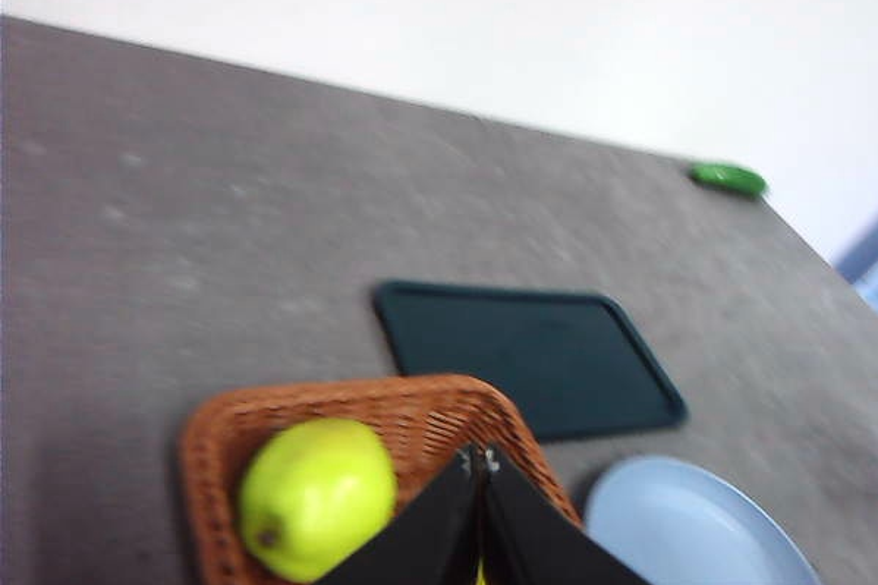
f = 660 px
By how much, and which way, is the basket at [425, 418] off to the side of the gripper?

Just about 3 centimeters left.

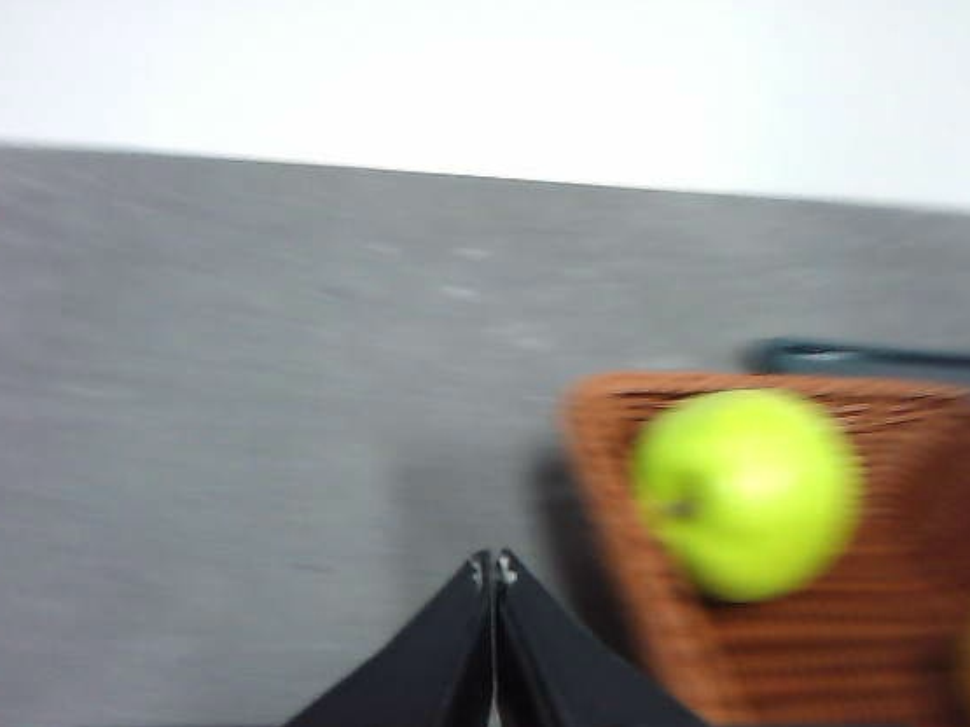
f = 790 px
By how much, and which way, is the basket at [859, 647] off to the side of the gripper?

Just about 13 centimeters right.

